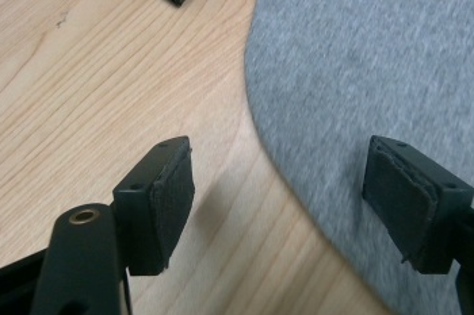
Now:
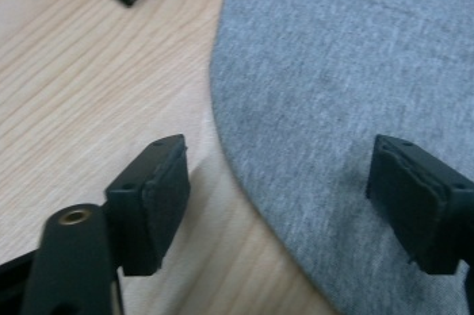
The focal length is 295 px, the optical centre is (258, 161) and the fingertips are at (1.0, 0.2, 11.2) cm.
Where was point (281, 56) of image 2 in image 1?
[309, 41]
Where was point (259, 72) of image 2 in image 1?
[288, 57]
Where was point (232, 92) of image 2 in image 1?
[263, 76]
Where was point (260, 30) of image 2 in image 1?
[290, 19]
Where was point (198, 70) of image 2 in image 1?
[239, 59]
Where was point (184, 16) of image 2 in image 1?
[227, 12]
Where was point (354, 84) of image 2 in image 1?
[380, 64]
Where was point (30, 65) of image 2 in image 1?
[96, 60]
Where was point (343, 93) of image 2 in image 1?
[370, 71]
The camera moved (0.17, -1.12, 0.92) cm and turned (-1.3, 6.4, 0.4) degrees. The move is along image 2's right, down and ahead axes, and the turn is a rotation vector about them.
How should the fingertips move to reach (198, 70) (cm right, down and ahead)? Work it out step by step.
Match in image 1: (239, 59)
Lens distortion: small
Corrected for the turn = (239, 59) rotated by (1.3, -6.4, -0.4) degrees = (204, 50)
Shift in y = 50 - 70 = -20 px
Pixels from centre = 50 - 161 = -111 px
Depth = (focal length · move down - pixels from centre · move ahead) / shift = (295 · (-1.12) - (-111) · 0.92) / (-20) = (-330.4 - (-102.12)) / (-20) = -228.28 / (-20) = 11.4 cm
Right of the camera = (x - centre x) · depth / focal length = (198 - 258) · 11.4 / 295 = -2.3 cm
Down from the camera = (y - centre y) · depth / focal length = (70 - 161) · 11.4 / 295 = -3.5 cm
Offset = (right, down, depth) - fingertips = (-2.3, -3.5, 11.4) - (1.0, 0.2, 11.2) = (-3.3, -3.7, 0.2) cm
Would closing now pinch that exact spot? no
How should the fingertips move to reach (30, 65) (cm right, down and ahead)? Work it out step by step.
Match in image 1: (96, 60)
Lens distortion: small
Corrected for the turn = (96, 60) rotated by (1.3, -6.4, -0.4) degrees = (48, 46)
Shift in y = 46 - 65 = -19 px
Pixels from centre = 46 - 161 = -115 px
Depth = (focal length · move down - pixels from centre · move ahead) / shift = (295 · (-1.12) - (-115) · 0.92) / (-19) = (-330.4 - (-105.8)) / (-19) = -224.6 / (-19) = 11.8 cm
Right of the camera = (x - centre x) · depth / focal length = (30 - 258) · 11.8 / 295 = -9.1 cm
Down from the camera = (y - centre y) · depth / focal length = (65 - 161) · 11.8 / 295 = -3.8 cm
Offset = (right, down, depth) - fingertips = (-9.1, -3.8, 11.8) - (1.0, 0.2, 11.2) = (-10.1, -4.0, 0.6) cm
Would closing now pinch that exact spot? no
